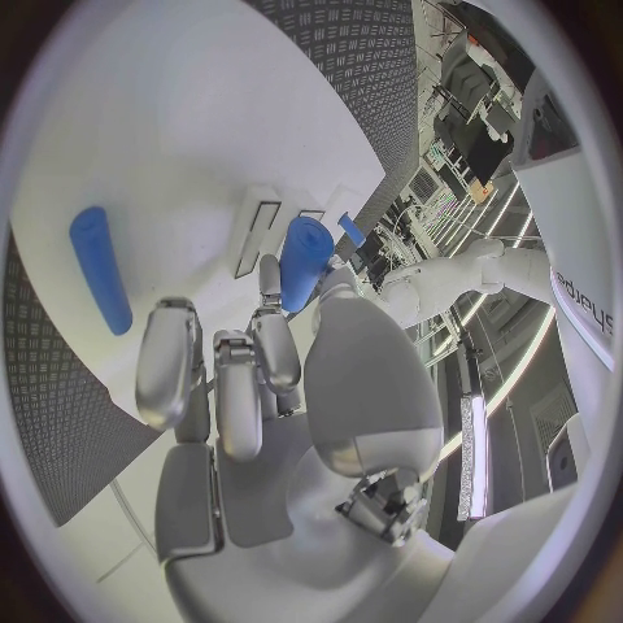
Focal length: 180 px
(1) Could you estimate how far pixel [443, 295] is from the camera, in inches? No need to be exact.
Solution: I'd say 12 in.
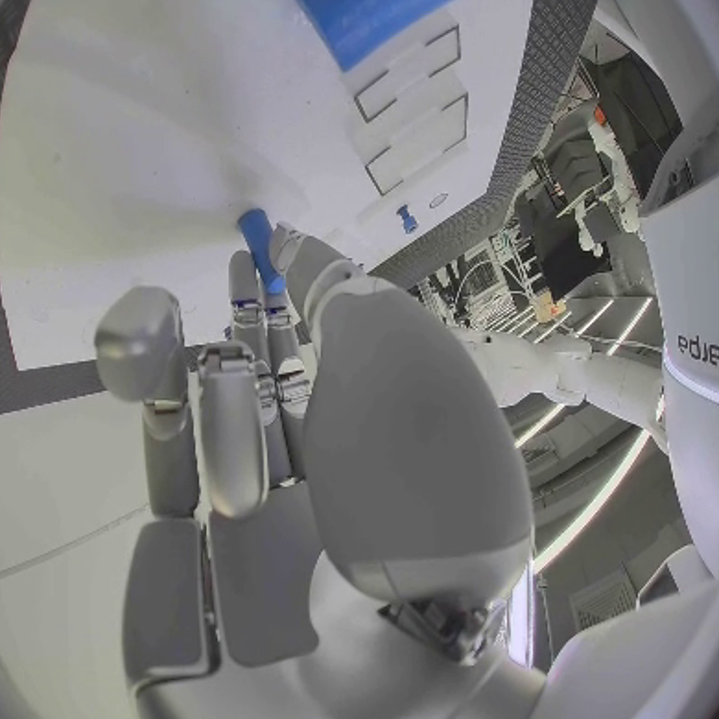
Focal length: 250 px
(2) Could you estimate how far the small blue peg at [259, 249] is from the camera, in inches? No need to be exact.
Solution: I'd say 5 in.
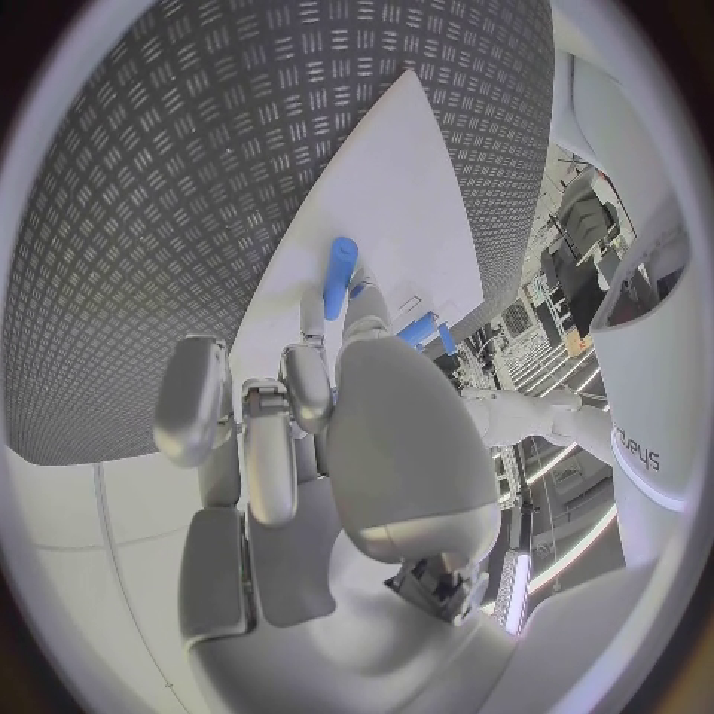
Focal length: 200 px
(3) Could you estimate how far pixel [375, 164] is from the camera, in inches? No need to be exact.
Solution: I'd say 3 in.
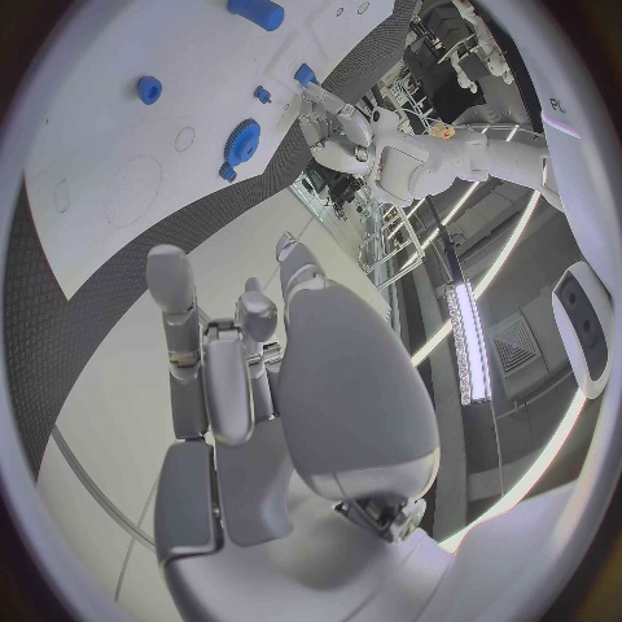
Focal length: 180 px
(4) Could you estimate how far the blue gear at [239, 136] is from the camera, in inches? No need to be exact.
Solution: I'd say 6 in.
